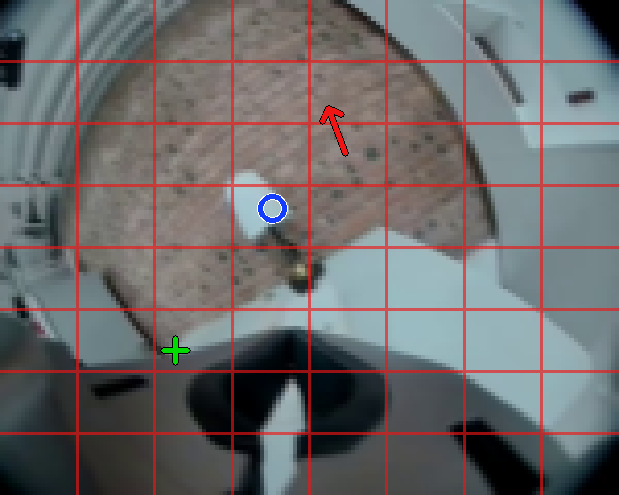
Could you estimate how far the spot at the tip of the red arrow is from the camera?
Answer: Somewhere near 48.7 cm.
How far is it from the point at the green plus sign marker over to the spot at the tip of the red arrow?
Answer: About 129.9 cm apart.
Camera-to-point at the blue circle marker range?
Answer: Somewhere near 42.5 cm.
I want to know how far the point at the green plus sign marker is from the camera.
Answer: It's 63.4 cm away.
